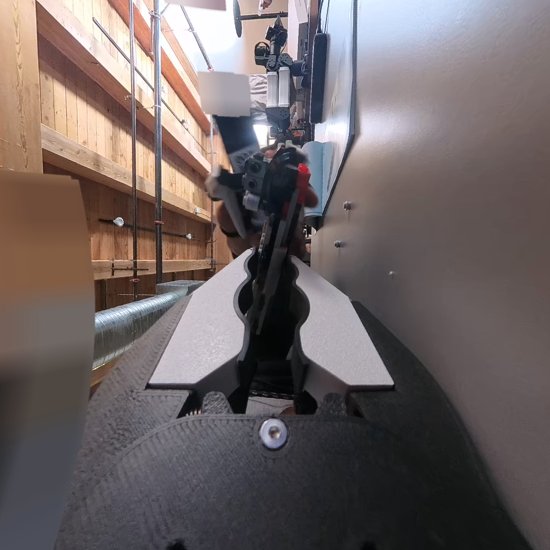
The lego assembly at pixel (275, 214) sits five inches from the camera.
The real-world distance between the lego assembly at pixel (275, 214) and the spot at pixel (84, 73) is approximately one hundred sixty-six inches.
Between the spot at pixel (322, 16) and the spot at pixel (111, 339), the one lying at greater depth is the spot at pixel (111, 339).
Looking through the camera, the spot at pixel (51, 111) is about ninety-five inches away.
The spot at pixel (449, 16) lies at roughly three inches from the camera.
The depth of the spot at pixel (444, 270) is three inches.
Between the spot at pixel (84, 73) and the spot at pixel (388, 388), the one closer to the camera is the spot at pixel (388, 388).
